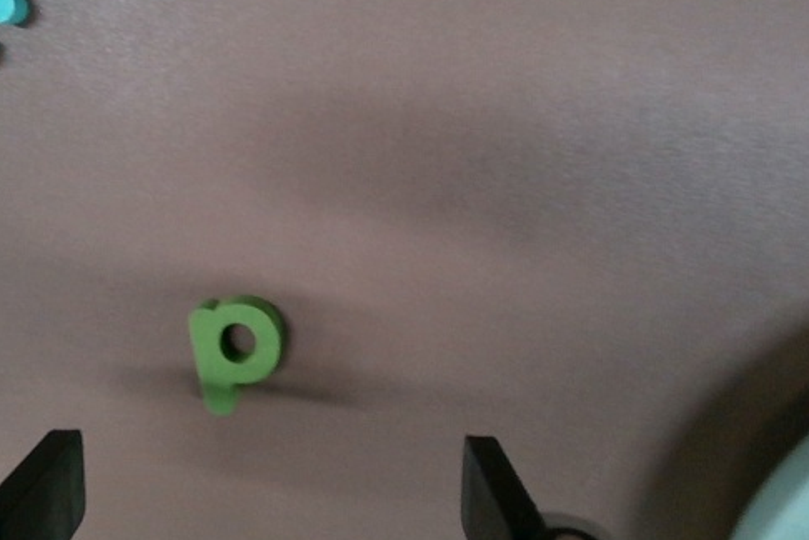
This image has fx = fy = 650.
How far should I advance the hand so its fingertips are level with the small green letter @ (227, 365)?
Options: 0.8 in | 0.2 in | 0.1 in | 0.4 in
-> 0.8 in
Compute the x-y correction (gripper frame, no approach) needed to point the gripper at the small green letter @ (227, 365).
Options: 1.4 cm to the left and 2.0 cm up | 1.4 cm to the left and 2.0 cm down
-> 1.4 cm to the left and 2.0 cm up
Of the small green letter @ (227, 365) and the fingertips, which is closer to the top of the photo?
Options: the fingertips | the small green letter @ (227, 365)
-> the small green letter @ (227, 365)
